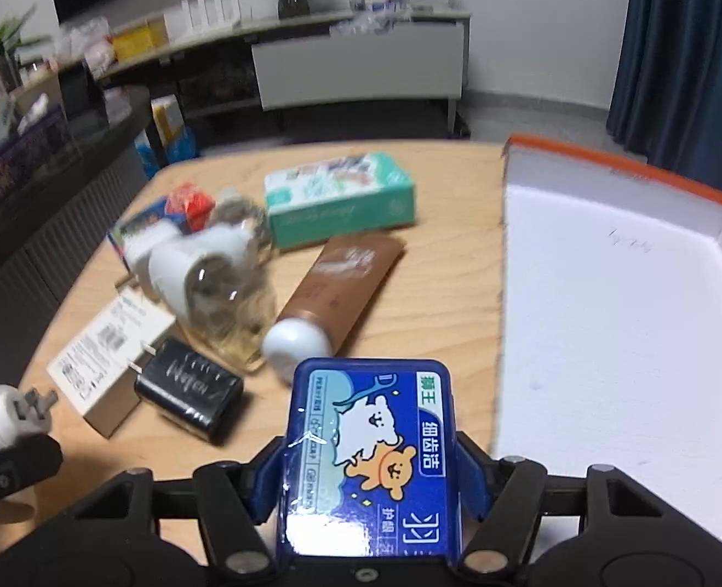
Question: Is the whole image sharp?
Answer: No, parts of it are blurry

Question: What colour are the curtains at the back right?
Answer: Dark blue

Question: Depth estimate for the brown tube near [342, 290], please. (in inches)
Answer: 8.5

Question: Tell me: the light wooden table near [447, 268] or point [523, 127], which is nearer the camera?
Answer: light wooden table near [447, 268]

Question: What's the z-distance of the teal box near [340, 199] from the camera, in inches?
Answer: 10.7

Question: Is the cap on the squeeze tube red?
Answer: No, the cap is white

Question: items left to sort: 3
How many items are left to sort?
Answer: There are 3 items left to sort.

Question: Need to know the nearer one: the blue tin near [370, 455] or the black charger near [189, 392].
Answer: blue tin

